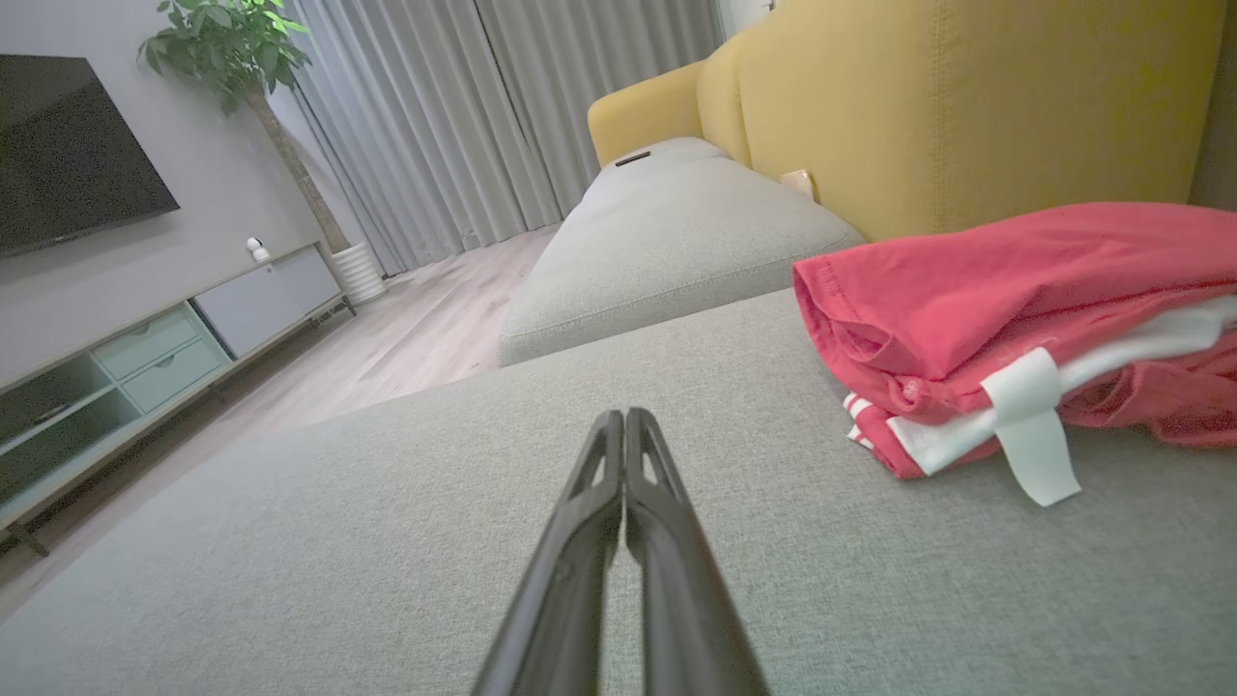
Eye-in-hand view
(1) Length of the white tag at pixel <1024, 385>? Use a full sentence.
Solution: Tip to tip, the white tag at pixel <1024, 385> measures about 5.5 cm.
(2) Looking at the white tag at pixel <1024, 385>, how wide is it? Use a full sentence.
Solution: The span of the white tag at pixel <1024, 385> from edge to edge is 2.5 cm.
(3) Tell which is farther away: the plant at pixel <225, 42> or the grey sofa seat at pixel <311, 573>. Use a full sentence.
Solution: From the camera's viewpoint, the farther of the plant at pixel <225, 42> and the grey sofa seat at pixel <311, 573> is the plant.
